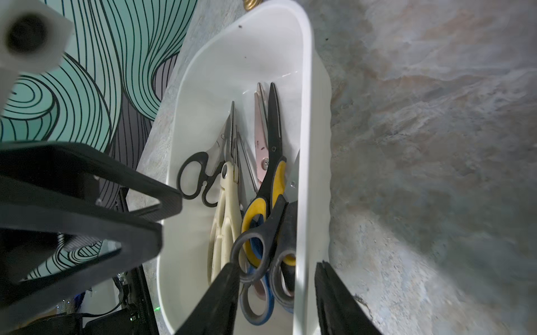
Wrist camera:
What's the remaining forward stroke to the white storage box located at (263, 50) (m)? Answer in a sentence.
The white storage box lies ahead of the gripper tips, along the gripper axis, by 0.143 metres.

how do i move the hand so it points straight at the white storage box, left/right and up/down
[m] Answer in a sentence.
To center the white storage box on the tool axis, the gripper moves 0.011 metres left and 0.099 metres up.

Is the separation between the scissors located at (211, 158) and the tool tip below 0.08 metres? Write 1 for yes and 0 for no.
0

